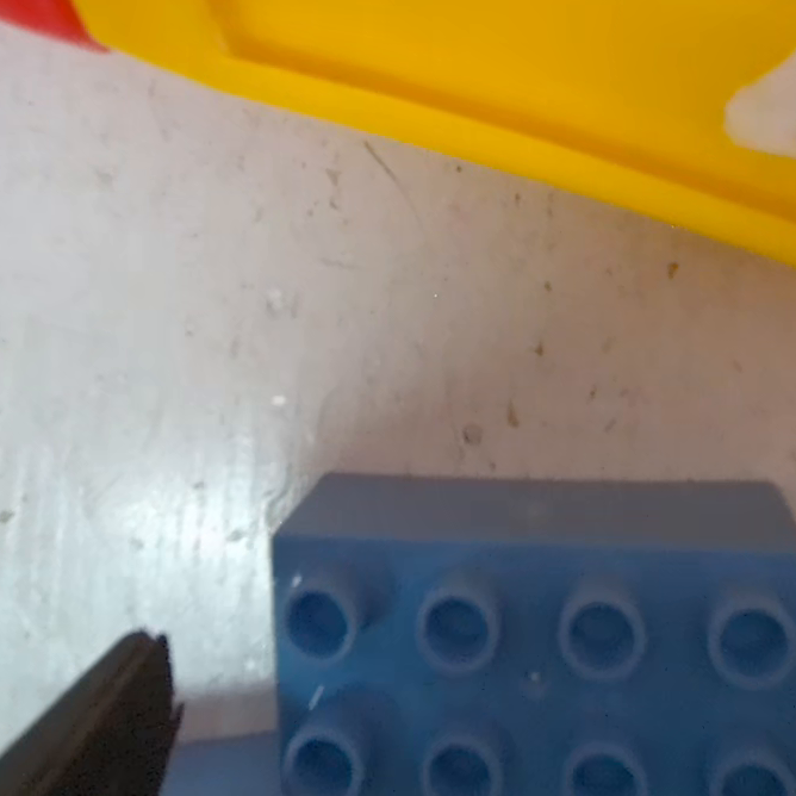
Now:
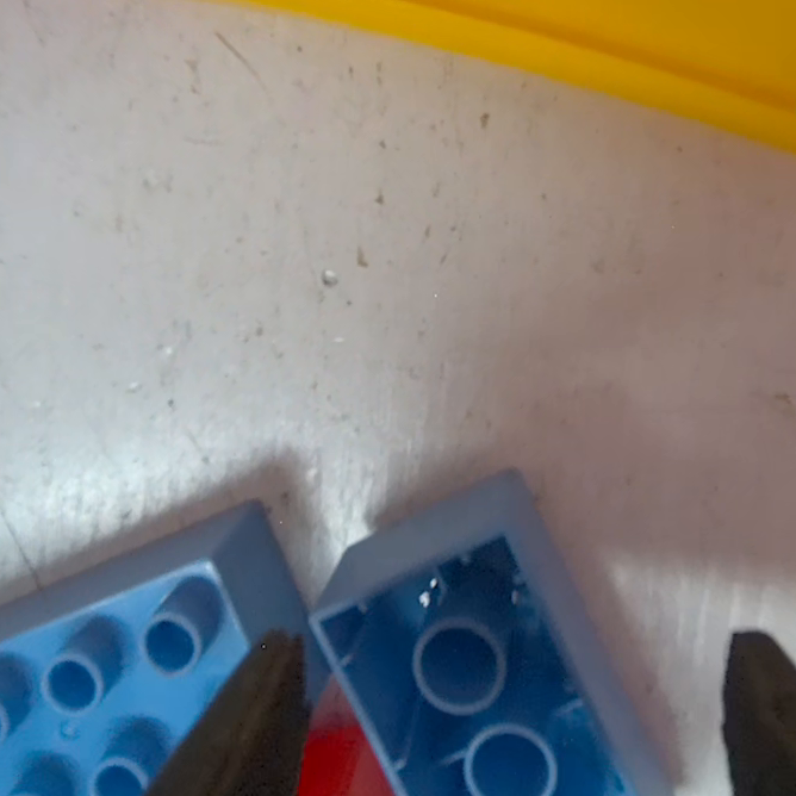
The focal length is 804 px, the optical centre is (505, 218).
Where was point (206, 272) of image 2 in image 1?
[329, 413]
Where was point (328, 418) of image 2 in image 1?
hidden
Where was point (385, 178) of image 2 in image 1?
[547, 325]
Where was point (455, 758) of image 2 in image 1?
out of view
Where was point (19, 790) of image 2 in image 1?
out of view
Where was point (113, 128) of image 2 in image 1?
[237, 239]
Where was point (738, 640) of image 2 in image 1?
on the gripper
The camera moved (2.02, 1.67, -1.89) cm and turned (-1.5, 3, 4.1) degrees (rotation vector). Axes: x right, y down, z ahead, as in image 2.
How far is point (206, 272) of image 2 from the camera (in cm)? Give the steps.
Match in image 1: (329, 413)
Lens distortion: small, but non-square pixels can throw off triangulation
Depth by eye ≈ 13.3 cm
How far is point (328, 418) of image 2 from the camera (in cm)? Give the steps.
Match in image 1: hidden, so can't triangulate
Depth by eye ≈ 13.4 cm
